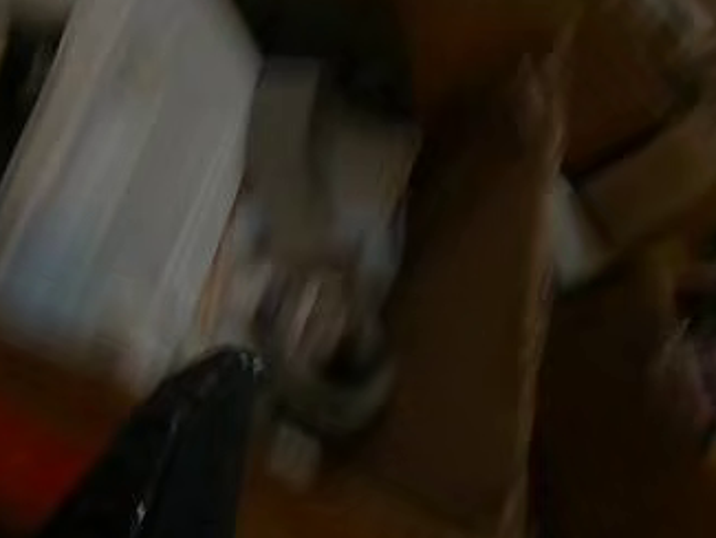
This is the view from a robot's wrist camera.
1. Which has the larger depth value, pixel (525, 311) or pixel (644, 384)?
Pixel (644, 384).
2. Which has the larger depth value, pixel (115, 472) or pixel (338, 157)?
Pixel (338, 157).
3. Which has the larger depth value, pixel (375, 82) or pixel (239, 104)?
Pixel (375, 82).
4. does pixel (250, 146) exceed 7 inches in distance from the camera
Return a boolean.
True
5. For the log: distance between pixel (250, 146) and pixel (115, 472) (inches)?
12.1 inches.
